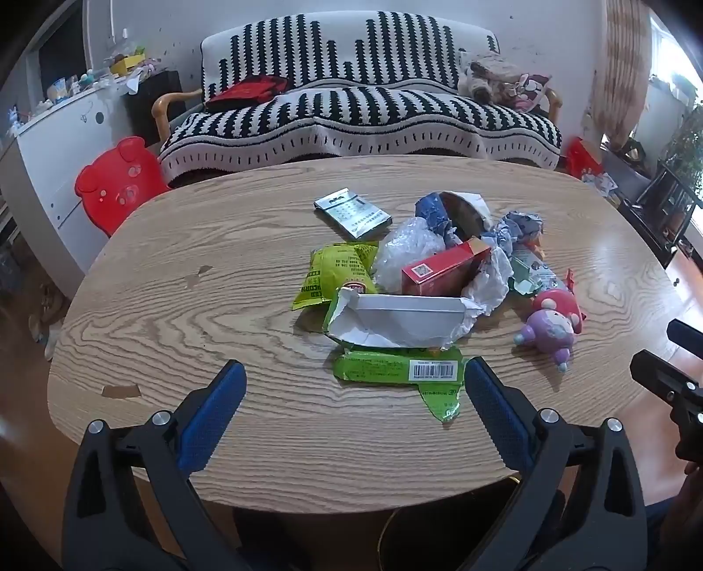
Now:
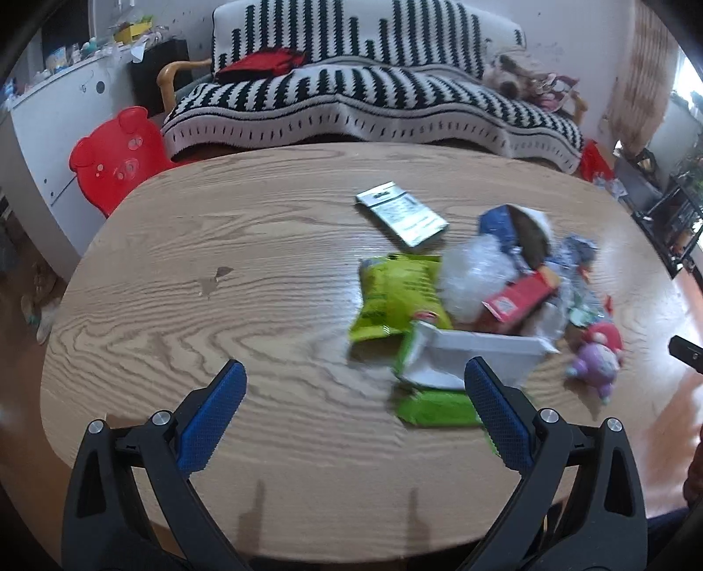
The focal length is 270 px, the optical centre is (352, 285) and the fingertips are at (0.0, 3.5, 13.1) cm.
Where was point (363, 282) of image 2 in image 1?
[310, 267]
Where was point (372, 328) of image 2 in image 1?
[310, 299]
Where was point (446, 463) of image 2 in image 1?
[377, 418]
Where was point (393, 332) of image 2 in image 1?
[325, 300]
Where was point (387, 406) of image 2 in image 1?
[325, 366]
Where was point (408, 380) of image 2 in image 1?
[337, 339]
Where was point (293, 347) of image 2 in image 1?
[253, 321]
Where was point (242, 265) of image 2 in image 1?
[220, 263]
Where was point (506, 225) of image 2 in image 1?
[438, 208]
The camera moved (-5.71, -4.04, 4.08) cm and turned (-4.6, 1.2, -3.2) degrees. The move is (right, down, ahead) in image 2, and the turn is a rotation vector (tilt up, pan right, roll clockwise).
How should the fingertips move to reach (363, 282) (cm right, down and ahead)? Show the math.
Same point in image 1: (310, 267)
Lens distortion: small
Corrected for the turn = (310, 267) rotated by (4.6, -1.2, 3.2) degrees = (305, 242)
Parallax in x = 305 - 363 = -58 px
Pixels from centre = 305 - 352 = -47 px
Depth = (focal length * move right - pixels from centre * move ahead) / parallax = (270 * (-5.71) - (-47) * 4.08) / (-58) = (-1541.7 - (-191.76)) / (-58) = -1349.94 / (-58) = 23.3 cm
Right of the camera = (x - centre x) * depth / focal length = (363 - 352) * 23.3 / 270 = 0.9 cm
Down from the camera = (y - centre y) * depth / focal length = (282 - 285) * 23.3 / 270 = -0.3 cm
Offset = (right, down, depth) - fingertips = (0.9, -0.3, 23.3) - (0.0, 3.5, 13.1) = (0.9, -3.8, 10.2) cm
Between the fingers? no
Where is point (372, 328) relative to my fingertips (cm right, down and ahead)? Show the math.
Same point in image 1: (310, 299)
Lens distortion: small
Corrected for the turn = (310, 299) rotated by (4.6, -1.2, 3.2) degrees = (304, 275)
Parallax in x = 304 - 372 = -68 px
Pixels from centre = 304 - 352 = -48 px
Depth = (focal length * move right - pixels from centre * move ahead) / parallax = (270 * (-5.71) - (-48) * 4.08) / (-68) = (-1541.7 - (-195.84)) / (-68) = -1345.86 / (-68) = 19.8 cm
Right of the camera = (x - centre x) * depth / focal length = (372 - 352) * 19.8 / 270 = 1.5 cm
Down from the camera = (y - centre y) * depth / focal length = (328 - 285) * 19.8 / 270 = 3.2 cm
Offset = (right, down, depth) - fingertips = (1.5, 3.2, 19.8) - (0.0, 3.5, 13.1) = (1.5, -0.3, 6.7) cm
Between the fingers? no
